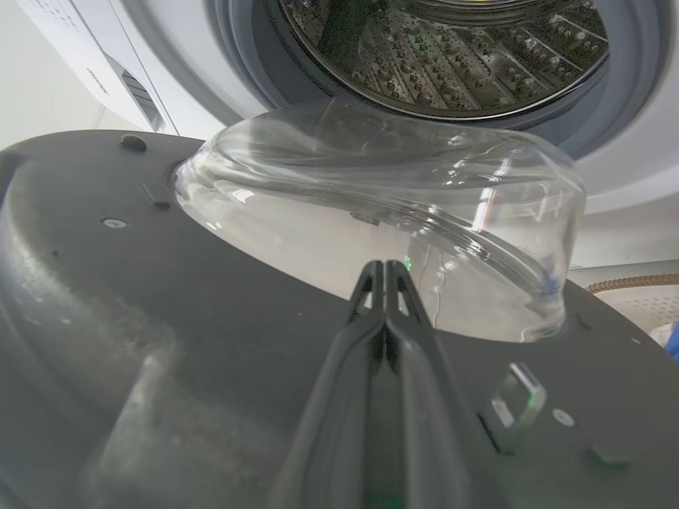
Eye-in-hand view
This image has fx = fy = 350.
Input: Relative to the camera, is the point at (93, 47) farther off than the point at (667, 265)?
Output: no
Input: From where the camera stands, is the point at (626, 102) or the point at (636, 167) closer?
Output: The point at (626, 102) is in front.
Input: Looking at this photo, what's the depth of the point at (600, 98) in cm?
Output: 24.0cm, roughly.
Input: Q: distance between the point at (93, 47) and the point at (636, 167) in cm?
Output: They're about 50.5cm apart.
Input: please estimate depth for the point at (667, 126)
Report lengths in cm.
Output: The point at (667, 126) sits about 22.8cm away.
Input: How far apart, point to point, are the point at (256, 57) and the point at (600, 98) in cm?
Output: approx 28.0cm
